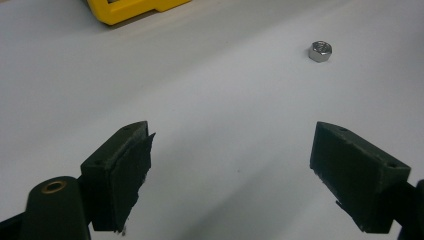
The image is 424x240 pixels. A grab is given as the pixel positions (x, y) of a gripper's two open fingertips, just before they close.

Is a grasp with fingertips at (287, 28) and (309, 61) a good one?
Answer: No

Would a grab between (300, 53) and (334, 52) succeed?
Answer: Yes

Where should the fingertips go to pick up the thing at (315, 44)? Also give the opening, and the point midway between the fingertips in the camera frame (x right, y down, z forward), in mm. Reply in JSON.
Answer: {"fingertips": [[299, 47], [338, 62]], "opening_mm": 45, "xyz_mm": [121, -75, 245]}

